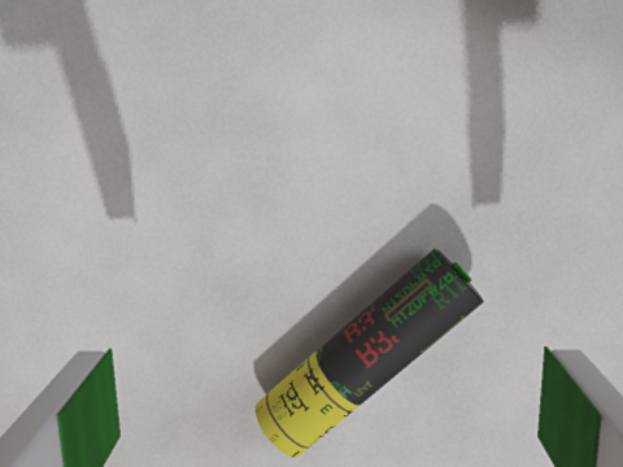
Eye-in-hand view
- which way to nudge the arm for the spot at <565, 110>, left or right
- Right
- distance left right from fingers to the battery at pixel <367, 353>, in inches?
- Right by 0.4 in
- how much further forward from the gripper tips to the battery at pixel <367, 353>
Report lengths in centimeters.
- About 2.9 cm
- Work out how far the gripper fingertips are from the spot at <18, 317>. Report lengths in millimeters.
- About 96 mm
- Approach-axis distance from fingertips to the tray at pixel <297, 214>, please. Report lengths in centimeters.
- About 4.6 cm
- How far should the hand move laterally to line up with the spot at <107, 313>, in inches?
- Left by 2.4 in
